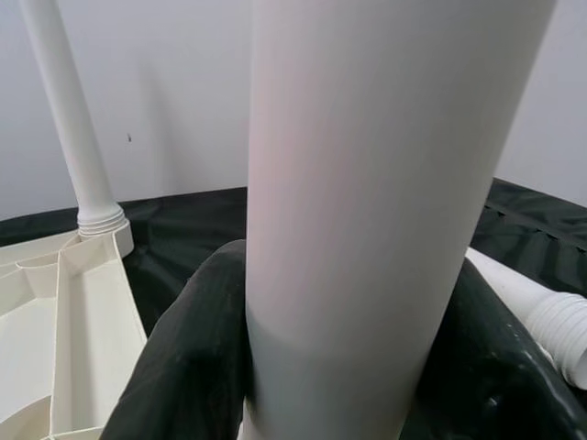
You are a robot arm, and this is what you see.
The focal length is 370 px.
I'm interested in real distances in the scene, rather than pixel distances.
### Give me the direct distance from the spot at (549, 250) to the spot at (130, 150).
629 mm.

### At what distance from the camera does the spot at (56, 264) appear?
397 mm.

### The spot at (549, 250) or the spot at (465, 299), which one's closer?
The spot at (465, 299).

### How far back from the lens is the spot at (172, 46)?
559 mm.

